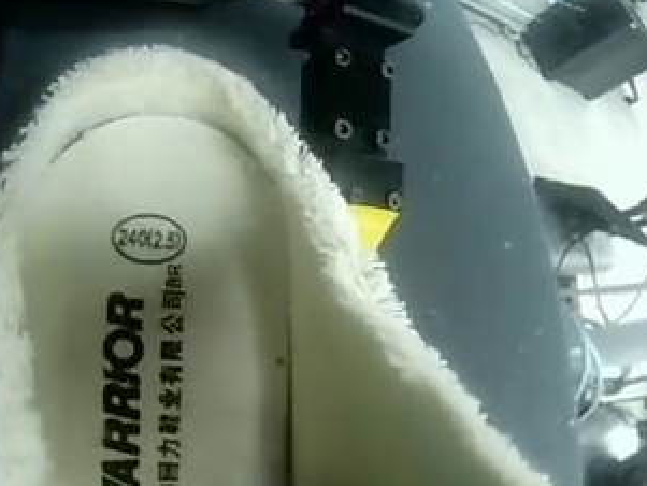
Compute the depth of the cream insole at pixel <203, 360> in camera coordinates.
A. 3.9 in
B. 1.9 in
A
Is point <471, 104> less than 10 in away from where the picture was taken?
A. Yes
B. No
A
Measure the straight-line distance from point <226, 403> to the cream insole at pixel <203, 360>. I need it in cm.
1.2 cm.
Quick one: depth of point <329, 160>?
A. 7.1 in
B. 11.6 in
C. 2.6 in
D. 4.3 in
D
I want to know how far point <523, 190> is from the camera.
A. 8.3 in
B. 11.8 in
A
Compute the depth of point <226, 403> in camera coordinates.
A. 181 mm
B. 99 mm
B
